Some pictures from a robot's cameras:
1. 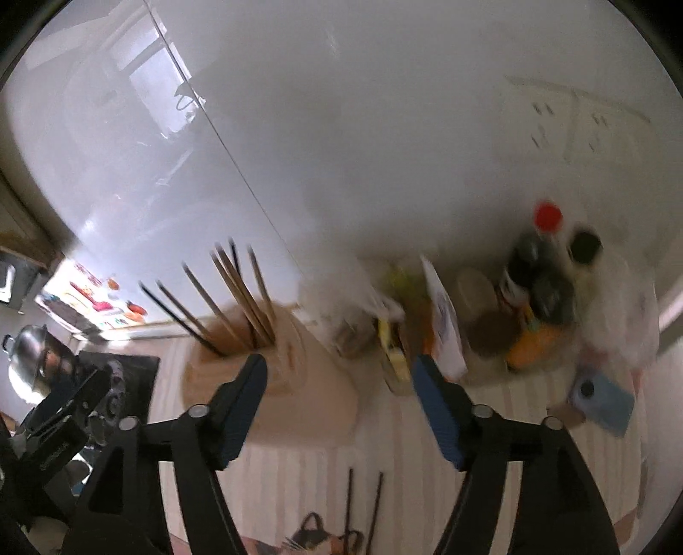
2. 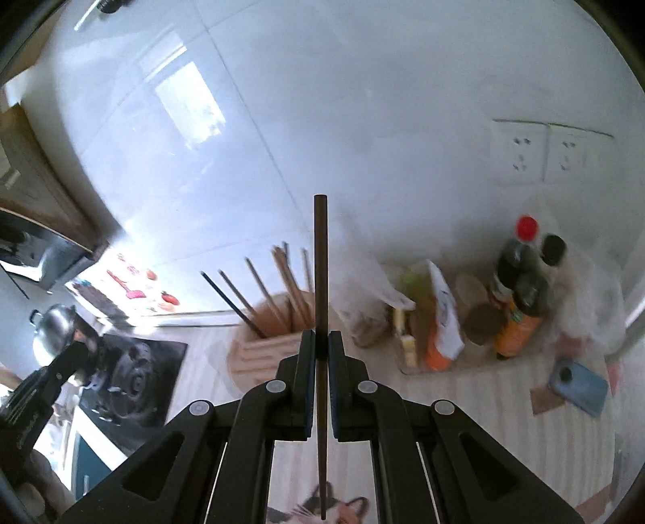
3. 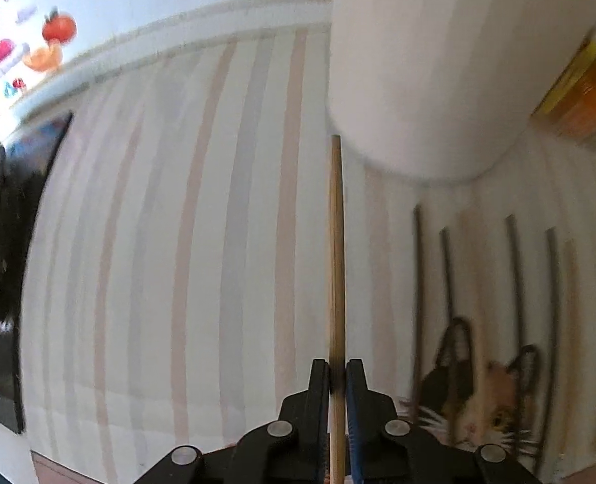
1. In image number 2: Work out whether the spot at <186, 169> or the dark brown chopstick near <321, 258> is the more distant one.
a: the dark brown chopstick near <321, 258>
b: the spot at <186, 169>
b: the spot at <186, 169>
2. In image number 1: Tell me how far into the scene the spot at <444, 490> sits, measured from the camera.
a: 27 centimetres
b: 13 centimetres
a: 27 centimetres
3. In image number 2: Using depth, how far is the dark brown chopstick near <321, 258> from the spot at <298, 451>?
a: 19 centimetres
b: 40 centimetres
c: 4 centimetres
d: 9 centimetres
b: 40 centimetres
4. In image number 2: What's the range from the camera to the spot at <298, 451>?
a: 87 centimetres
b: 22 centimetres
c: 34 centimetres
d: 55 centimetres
c: 34 centimetres
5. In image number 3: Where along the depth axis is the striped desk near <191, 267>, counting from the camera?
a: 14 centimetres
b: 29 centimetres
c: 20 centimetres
c: 20 centimetres
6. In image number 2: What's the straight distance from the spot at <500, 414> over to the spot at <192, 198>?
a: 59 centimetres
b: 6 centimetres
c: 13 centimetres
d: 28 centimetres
a: 59 centimetres
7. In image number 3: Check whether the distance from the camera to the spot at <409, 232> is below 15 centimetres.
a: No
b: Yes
a: No
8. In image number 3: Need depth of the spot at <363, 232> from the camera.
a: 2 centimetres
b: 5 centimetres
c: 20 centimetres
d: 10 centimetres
c: 20 centimetres
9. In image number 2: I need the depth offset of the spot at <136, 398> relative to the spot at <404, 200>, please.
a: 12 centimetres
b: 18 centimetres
b: 18 centimetres
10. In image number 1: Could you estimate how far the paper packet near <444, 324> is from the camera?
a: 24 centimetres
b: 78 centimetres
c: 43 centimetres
a: 24 centimetres
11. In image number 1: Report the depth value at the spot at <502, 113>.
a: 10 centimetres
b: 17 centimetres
b: 17 centimetres
